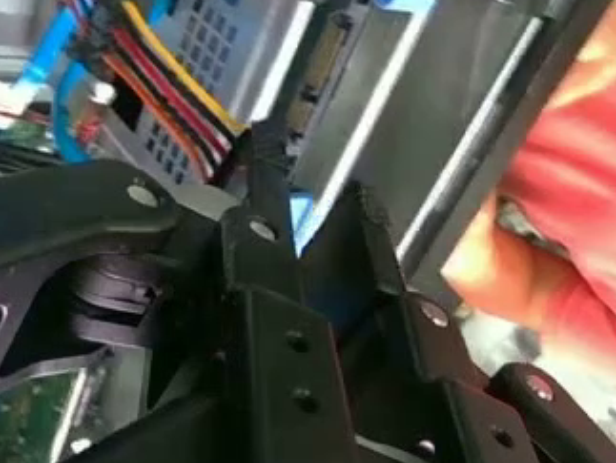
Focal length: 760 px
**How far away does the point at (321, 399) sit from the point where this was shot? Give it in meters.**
0.083 m.

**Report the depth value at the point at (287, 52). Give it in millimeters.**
211 mm.

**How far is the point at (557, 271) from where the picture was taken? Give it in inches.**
32.8 in.

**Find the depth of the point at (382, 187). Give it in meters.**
0.297 m.

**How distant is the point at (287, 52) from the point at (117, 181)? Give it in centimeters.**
11.2 cm.

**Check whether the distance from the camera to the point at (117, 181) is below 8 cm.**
Nope.

